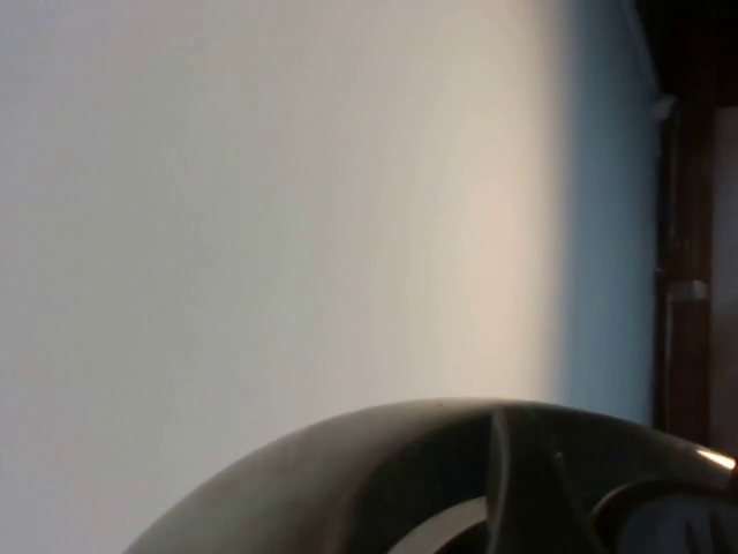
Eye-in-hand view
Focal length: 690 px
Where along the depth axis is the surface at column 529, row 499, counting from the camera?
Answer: Estimated at 3.3 in.
